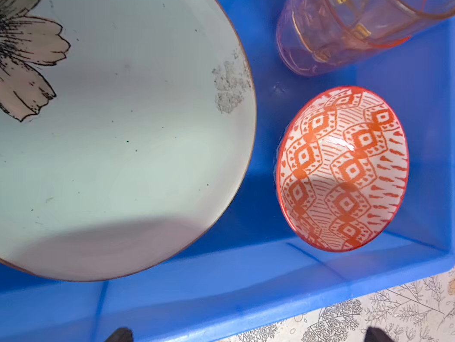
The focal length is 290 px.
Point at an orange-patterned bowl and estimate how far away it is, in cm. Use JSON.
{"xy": [341, 154], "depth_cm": 27.0}
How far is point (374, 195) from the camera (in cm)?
25.5
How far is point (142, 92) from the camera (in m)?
0.197
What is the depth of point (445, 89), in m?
0.214
